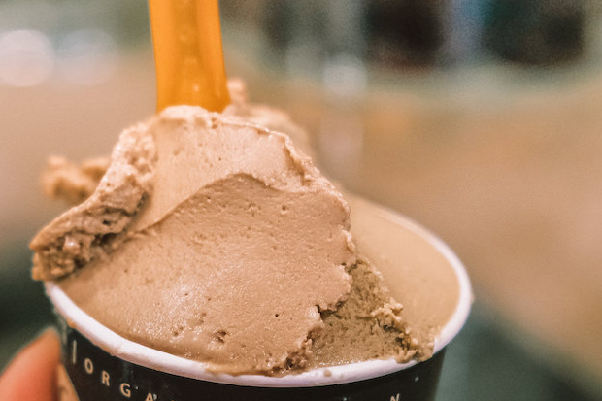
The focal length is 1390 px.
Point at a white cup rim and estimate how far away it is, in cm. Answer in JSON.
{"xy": [261, 379], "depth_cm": 24.2}
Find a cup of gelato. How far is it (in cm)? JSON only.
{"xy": [235, 334], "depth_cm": 24.5}
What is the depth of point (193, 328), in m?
0.247
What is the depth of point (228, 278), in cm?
24.9
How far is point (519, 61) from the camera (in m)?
0.330
